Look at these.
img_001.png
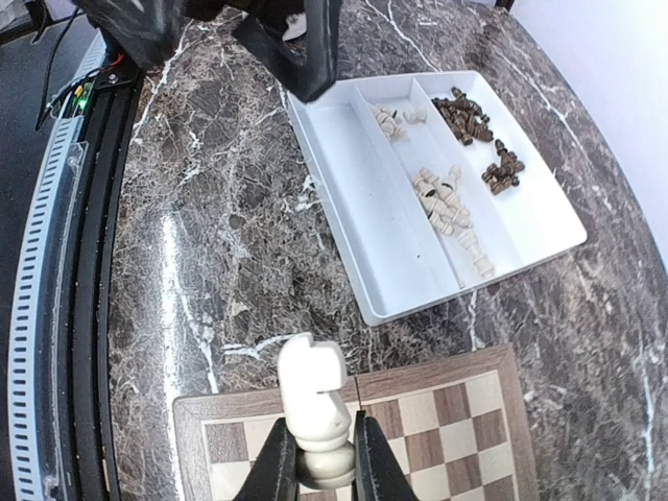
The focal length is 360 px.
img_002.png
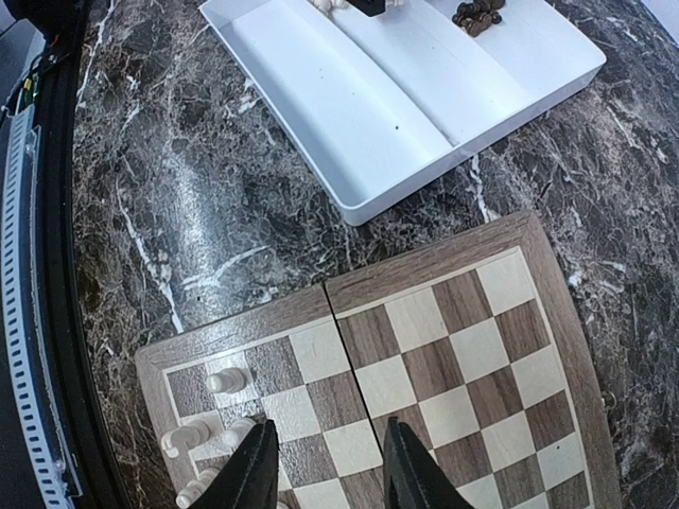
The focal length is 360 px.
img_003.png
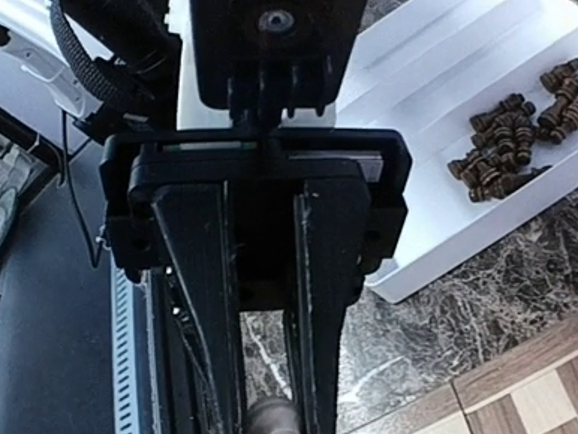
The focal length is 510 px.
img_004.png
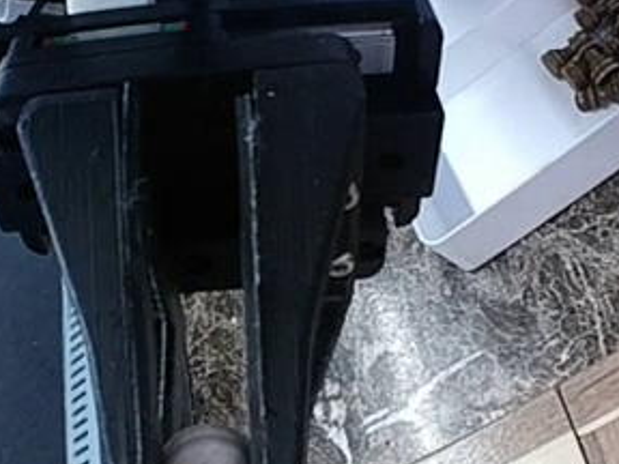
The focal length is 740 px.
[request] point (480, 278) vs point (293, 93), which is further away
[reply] Point (480, 278).
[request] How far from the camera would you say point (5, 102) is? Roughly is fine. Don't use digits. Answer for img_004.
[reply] Five inches.
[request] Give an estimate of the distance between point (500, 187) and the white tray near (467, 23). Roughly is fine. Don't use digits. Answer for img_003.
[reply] Eight inches.
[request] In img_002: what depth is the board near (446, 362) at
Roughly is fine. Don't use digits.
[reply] Eight inches.
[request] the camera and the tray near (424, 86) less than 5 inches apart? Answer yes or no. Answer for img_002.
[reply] No.
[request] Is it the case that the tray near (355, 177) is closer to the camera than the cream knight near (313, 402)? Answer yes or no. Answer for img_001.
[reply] No.
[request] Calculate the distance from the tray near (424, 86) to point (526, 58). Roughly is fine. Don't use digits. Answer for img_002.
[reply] Four inches.
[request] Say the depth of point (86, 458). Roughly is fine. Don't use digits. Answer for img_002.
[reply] Nine inches.
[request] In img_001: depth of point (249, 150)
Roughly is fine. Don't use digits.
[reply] Fifteen inches.
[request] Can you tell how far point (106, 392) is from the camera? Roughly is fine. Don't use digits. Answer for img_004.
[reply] Four inches.
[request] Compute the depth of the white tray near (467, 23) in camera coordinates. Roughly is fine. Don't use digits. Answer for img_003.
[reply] Eighteen inches.
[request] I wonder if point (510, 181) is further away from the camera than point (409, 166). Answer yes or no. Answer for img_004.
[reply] Yes.
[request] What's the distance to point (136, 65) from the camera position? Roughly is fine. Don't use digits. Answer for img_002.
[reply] Thirteen inches.
